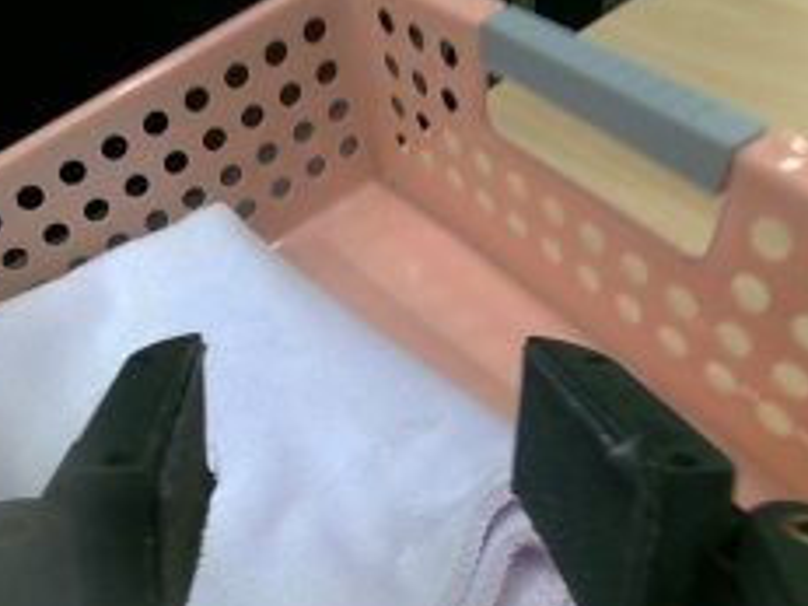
Seen from the camera, the grey handle bar lies at a depth of 6.9 inches.
A grasp on the grey handle bar requires a jaw opening of about 0.6 inches.
